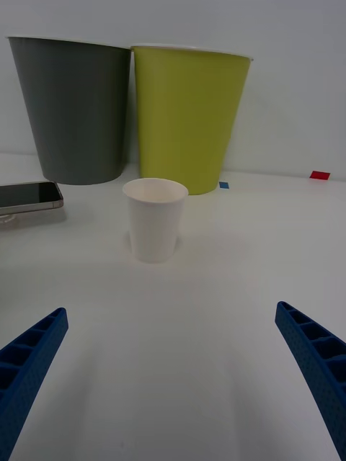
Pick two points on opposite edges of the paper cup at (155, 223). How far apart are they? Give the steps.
Real span ≈ 10.1 cm
Edge pixels: (155, 178), (155, 263)
Span in the image = 263 - 178 = 85 px
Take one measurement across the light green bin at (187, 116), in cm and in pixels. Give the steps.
Real span ≈ 16.8 cm
Edge pixels: (137, 115), (232, 127)
Span in the image = √((232 - 137)² + (127 - 115)²) = 96 px
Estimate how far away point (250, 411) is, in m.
0.193
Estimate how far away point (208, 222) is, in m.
0.434
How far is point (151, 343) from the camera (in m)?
0.235
